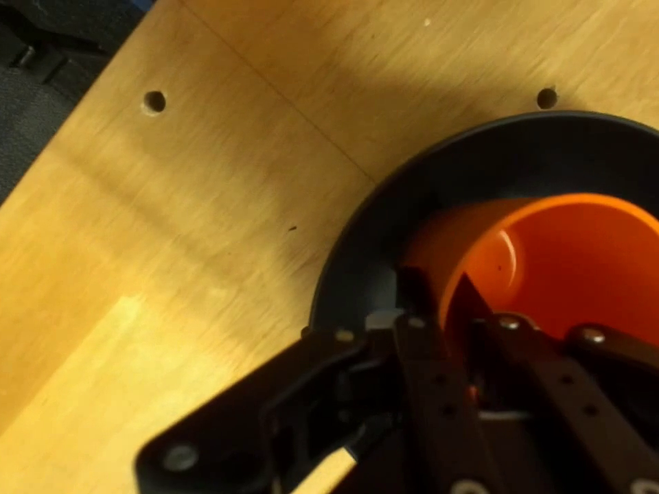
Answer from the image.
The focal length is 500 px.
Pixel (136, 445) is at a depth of 11 inches.
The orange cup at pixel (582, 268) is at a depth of 8 inches.
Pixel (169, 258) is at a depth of 10 inches.
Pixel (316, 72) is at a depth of 9 inches.
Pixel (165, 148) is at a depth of 9 inches.
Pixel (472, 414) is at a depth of 3 inches.
